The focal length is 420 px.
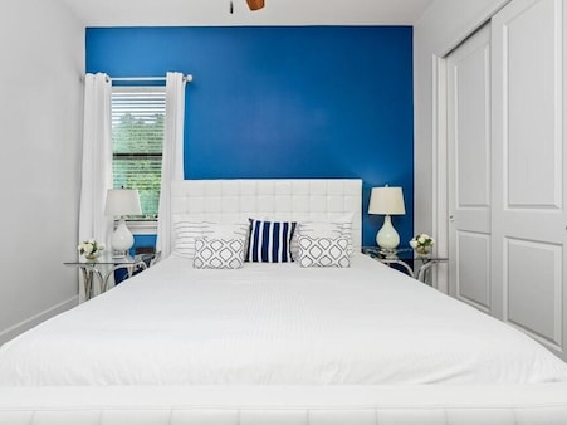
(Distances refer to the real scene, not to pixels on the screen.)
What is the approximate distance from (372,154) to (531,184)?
5.39ft

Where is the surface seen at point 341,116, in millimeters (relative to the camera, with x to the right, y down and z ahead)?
(533, -899, 3950)

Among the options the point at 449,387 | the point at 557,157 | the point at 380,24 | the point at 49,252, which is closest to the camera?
the point at 449,387

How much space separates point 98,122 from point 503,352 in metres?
3.62

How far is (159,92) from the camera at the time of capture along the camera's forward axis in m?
3.90

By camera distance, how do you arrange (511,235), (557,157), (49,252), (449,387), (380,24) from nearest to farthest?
(449,387) → (557,157) → (511,235) → (49,252) → (380,24)

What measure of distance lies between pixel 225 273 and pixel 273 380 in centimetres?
140

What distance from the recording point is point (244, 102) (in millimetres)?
3896

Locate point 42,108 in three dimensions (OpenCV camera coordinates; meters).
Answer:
(-1.91, -0.82, 3.21)

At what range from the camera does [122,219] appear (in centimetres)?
356

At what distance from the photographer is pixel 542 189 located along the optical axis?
2.39 m

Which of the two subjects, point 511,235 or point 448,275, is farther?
point 448,275

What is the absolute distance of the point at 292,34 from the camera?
3.90m

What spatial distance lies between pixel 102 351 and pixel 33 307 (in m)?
2.26

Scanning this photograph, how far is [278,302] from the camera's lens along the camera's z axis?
1.86 metres

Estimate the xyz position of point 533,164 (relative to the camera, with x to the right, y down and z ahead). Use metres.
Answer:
(1.42, -0.28, 2.47)

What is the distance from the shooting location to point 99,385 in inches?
50.4

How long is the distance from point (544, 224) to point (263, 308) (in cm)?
167

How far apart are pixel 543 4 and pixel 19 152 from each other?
3422 millimetres

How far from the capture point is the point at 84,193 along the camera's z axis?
12.1 feet

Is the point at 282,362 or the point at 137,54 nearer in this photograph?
the point at 282,362

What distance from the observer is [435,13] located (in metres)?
3.55
